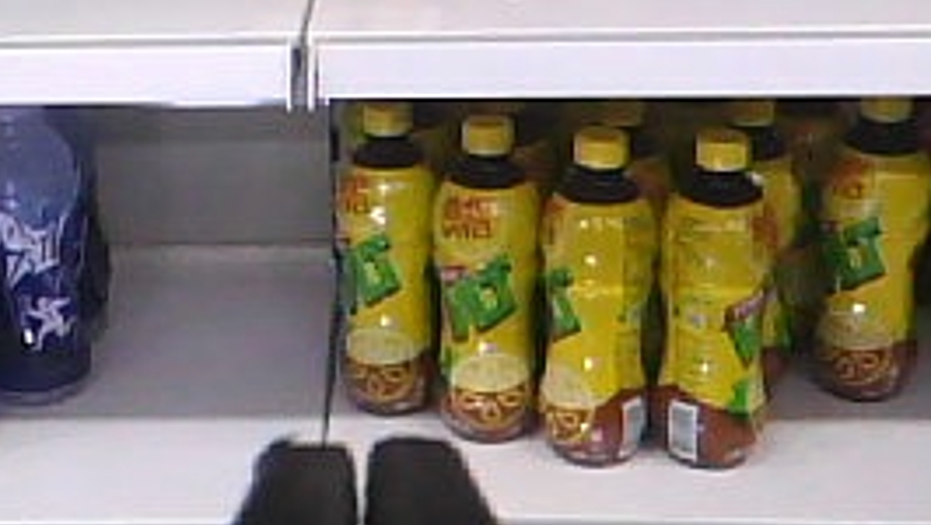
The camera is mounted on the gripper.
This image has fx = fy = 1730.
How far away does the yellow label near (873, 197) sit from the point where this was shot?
Roughly 1042 millimetres
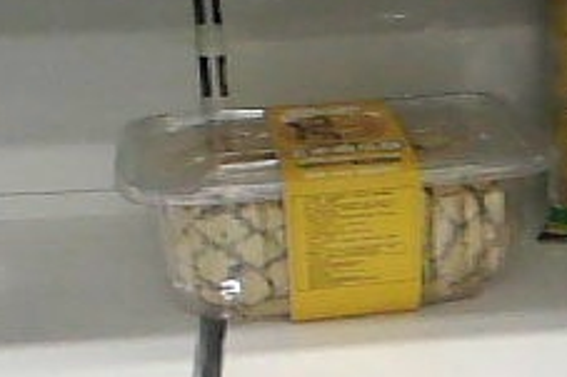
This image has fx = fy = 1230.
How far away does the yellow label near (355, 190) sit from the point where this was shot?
Roughly 635 millimetres
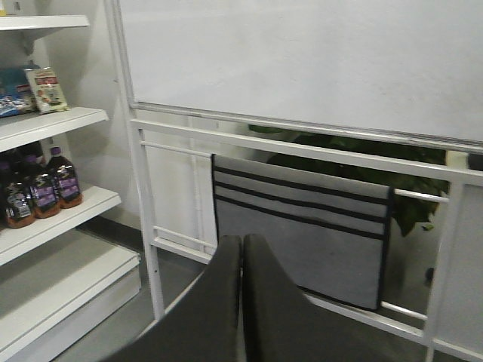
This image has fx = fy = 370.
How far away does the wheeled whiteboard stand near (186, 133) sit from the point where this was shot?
Roughly 880 millimetres
